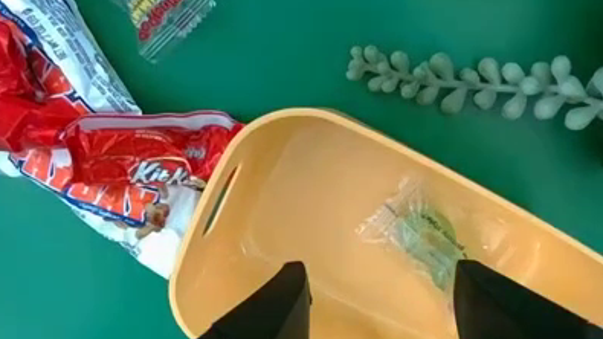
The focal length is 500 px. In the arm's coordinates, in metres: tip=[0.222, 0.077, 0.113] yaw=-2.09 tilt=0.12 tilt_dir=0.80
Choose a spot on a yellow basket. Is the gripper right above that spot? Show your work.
Yellow basket: pixel (350, 254)
Going straight down, the gripper lands at: (388, 165)
Gap right in the image ~ -0.016 m
Gap up in the image ~ -0.043 m
Image right, in the arm's axes = (cos(yaw), sin(yaw)) = (cos(-2.09), sin(-2.09)) = (-0.496, -0.868)
Image up, in the arm's axes = (-sin(yaw), cos(yaw)) = (0.868, -0.496)
Move = gap right * image right + gap up * image up = -0.016 * (-0.496, -0.868) + (-0.043) * (0.868, -0.496) = (-0.029, 0.035) m
Target = tip + move = (0.222, 0.077) + (-0.029, 0.035) = (0.193, 0.112) m
Distance to move = sqrt((-0.029)**2 + 0.035**2) = 0.045 m
Lined up (within 0.02 m)? 0.045 >= 0.02, so no
